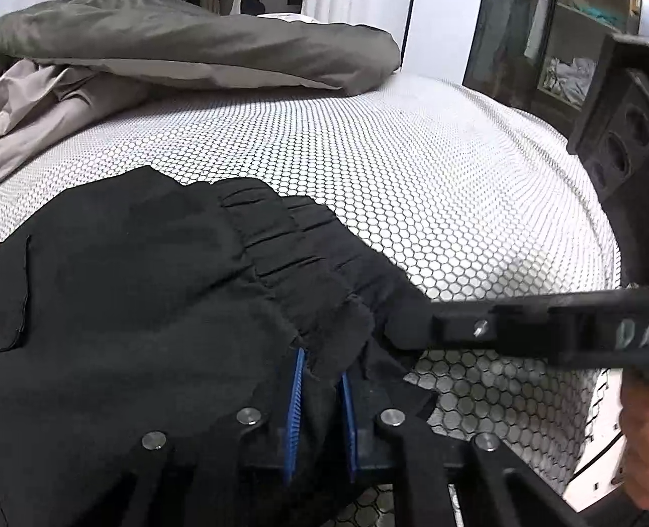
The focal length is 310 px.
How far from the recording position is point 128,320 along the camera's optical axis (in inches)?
5.71

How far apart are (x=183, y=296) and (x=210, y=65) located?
0.45m

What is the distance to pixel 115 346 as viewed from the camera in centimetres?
13.2

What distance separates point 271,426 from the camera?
73 millimetres

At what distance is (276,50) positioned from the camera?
452mm

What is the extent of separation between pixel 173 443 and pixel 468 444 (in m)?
0.08

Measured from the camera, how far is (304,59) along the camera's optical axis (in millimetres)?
476

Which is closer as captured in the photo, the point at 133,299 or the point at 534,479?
the point at 534,479

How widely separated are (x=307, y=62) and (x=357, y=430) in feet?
1.90

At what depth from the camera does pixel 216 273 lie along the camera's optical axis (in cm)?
17.2

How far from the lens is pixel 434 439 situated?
6.7 centimetres

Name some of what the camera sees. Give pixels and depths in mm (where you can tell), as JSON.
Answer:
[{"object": "crumpled beige sheet", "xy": [3, 123]}, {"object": "dark cabinet", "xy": [531, 32]}, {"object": "grey-green duvet", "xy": [189, 42], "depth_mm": 395}]

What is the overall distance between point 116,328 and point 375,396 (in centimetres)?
13.9

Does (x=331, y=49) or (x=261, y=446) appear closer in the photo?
(x=261, y=446)

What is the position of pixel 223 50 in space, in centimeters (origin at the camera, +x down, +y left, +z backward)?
(-36.2, 16.8, -41.6)

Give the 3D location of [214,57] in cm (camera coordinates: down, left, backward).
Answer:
(-35.0, 18.2, -41.4)

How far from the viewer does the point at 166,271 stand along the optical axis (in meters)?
0.17

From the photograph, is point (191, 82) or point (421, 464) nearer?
point (421, 464)
